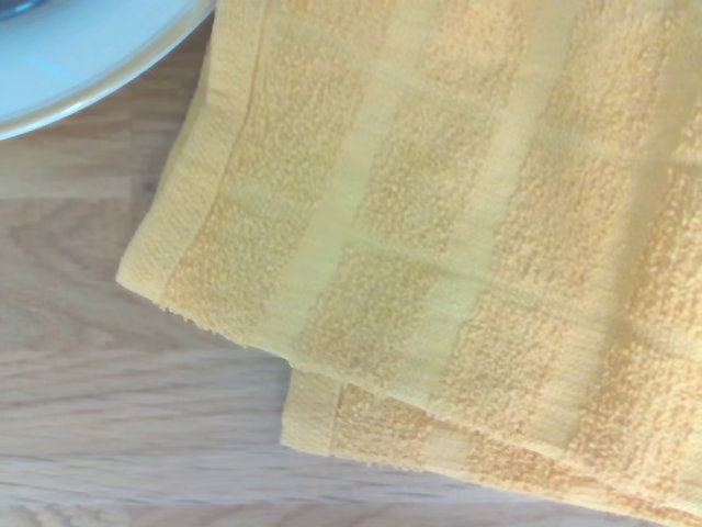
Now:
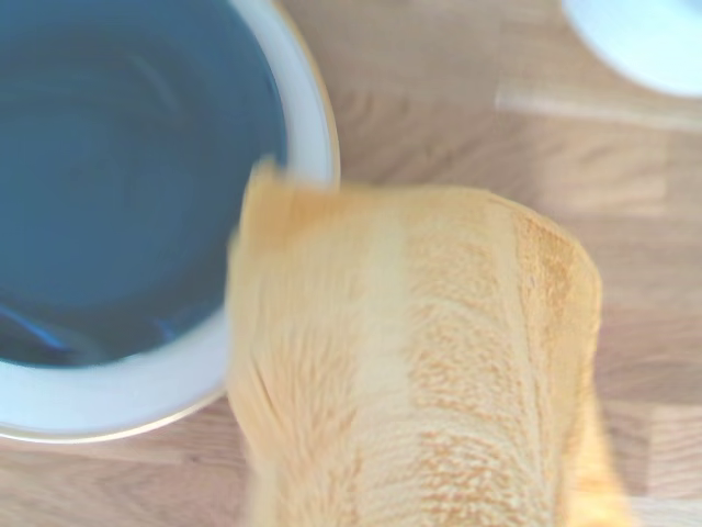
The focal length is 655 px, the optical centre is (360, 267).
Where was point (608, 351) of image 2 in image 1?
out of view
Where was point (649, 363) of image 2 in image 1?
out of view
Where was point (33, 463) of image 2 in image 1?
out of view
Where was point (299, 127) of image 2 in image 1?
out of view
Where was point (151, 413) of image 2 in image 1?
[58, 94]
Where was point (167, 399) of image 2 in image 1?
[80, 72]
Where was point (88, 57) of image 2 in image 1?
out of view
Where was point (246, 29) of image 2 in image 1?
out of view
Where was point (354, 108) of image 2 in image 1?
out of view
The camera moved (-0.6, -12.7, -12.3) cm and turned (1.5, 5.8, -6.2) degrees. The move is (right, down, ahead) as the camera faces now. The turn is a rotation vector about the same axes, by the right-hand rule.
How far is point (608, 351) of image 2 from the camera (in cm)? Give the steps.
In image 1: out of view, so can't triangulate
Estimated depth ≈ 35.6 cm
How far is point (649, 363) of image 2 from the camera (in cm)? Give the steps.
In image 1: out of view, so can't triangulate
Estimated depth ≈ 35.9 cm
